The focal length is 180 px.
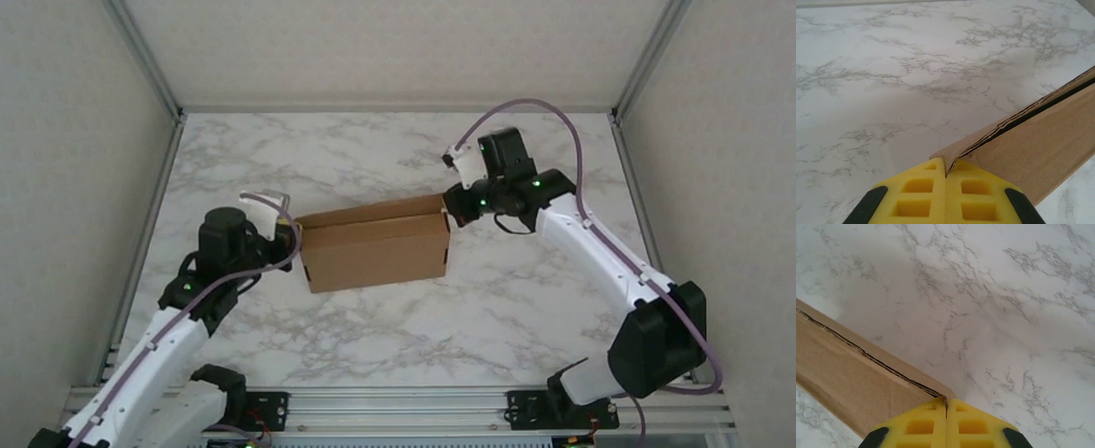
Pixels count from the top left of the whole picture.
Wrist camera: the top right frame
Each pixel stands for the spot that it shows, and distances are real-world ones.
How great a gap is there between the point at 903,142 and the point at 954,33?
0.30 m

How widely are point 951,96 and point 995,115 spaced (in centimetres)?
8.9

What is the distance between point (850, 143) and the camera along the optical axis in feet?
0.89

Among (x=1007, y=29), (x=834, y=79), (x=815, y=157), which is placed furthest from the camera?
(x=1007, y=29)

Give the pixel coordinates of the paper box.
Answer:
(1039, 140)

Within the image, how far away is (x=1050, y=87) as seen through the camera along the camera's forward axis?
409 mm

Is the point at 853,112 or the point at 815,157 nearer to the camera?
the point at 815,157

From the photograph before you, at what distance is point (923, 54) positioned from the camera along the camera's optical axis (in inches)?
15.39

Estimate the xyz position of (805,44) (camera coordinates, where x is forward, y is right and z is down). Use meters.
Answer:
(0.350, -0.270, -0.129)

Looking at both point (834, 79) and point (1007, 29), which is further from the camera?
point (1007, 29)

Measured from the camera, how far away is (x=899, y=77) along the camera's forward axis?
0.35m

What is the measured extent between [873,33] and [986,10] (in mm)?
329

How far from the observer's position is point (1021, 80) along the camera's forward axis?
0.40m

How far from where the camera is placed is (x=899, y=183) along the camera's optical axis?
2.63 inches

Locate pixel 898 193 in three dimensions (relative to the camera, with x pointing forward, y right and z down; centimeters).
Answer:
(6.2, -1.6, 2.8)

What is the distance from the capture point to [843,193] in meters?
0.24

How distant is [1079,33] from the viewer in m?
0.55

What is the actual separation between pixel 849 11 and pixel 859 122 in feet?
0.97
